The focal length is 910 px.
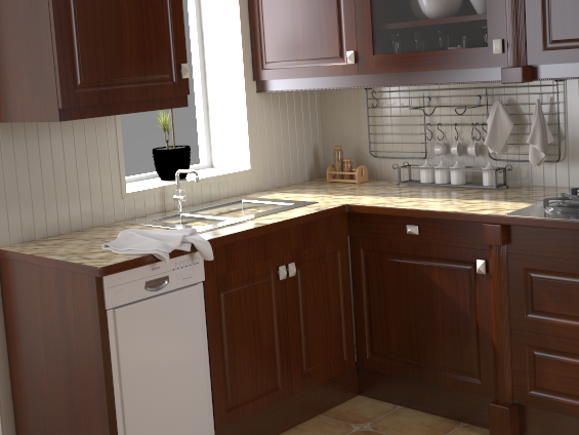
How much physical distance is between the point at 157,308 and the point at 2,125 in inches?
34.2

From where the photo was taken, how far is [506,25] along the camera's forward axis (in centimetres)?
320

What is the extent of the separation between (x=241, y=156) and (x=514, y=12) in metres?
1.42

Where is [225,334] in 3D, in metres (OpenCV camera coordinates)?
(-0.22, 0.41, 3.20)

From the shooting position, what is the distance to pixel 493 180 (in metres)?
3.74

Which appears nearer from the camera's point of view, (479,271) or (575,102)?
(479,271)

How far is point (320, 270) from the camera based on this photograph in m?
3.56

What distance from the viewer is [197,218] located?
3525 mm

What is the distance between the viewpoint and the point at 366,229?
3.62m

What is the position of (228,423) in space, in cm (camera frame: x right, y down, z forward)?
(-22, 72, 323)

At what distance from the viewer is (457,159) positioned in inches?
156

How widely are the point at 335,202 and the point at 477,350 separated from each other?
78cm

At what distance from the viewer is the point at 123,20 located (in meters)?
2.92

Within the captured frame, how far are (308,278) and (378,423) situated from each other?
60 centimetres

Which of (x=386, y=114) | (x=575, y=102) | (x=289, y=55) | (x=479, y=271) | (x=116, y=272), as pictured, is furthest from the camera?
(x=386, y=114)

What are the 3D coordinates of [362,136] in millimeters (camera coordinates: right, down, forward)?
(337, -378, 4282)

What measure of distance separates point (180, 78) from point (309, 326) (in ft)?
3.58

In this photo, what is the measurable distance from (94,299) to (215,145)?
1556 mm

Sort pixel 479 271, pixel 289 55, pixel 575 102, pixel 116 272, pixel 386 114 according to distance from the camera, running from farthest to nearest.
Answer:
1. pixel 386 114
2. pixel 289 55
3. pixel 575 102
4. pixel 479 271
5. pixel 116 272

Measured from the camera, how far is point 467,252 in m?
3.34

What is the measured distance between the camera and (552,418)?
10.7 feet

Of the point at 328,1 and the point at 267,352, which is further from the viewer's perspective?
the point at 328,1

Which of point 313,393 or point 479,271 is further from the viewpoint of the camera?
point 313,393
